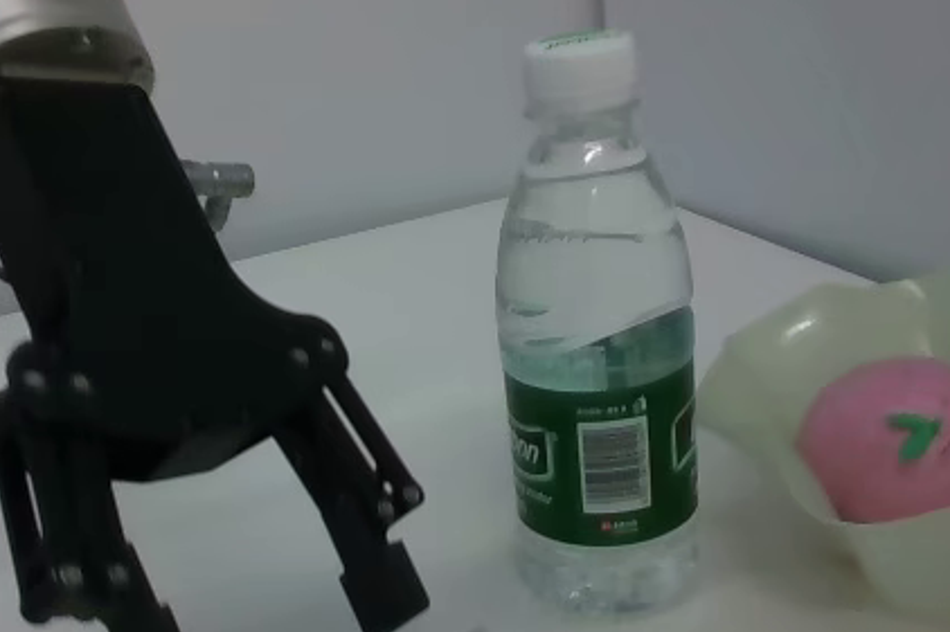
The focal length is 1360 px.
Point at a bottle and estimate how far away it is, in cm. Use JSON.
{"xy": [597, 282], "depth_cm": 39.0}
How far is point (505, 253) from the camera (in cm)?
40.7
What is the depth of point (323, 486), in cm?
34.3
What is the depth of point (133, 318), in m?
0.31
